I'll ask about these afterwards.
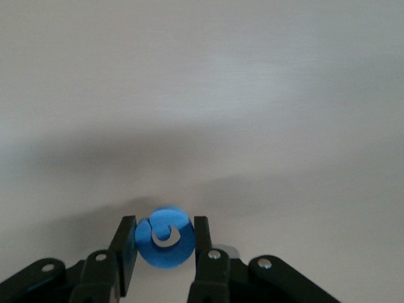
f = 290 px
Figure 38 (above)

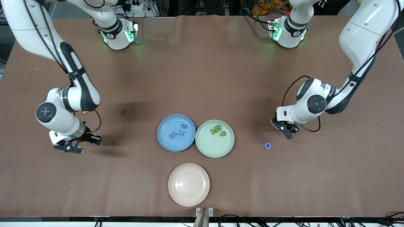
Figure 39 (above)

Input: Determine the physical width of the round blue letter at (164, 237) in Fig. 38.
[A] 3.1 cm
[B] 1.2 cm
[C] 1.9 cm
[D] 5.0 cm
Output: A
